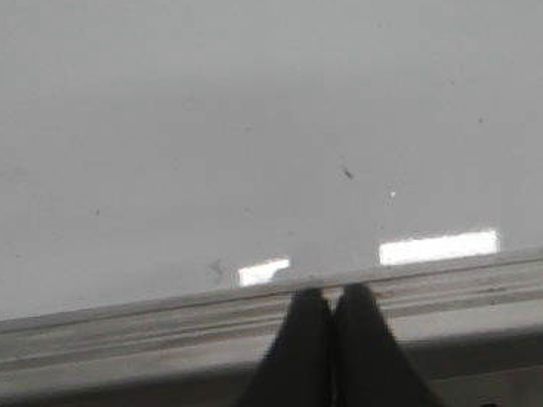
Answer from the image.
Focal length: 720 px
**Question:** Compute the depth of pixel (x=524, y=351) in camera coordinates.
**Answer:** roughly 17.6 cm

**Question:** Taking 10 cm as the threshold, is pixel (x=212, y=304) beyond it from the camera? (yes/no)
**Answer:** yes

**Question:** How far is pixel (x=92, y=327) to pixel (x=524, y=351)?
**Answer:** roughly 10.5 cm

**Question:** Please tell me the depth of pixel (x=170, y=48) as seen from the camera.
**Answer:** roughly 18.2 cm

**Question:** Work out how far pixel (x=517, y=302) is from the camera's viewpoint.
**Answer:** roughly 17.4 cm

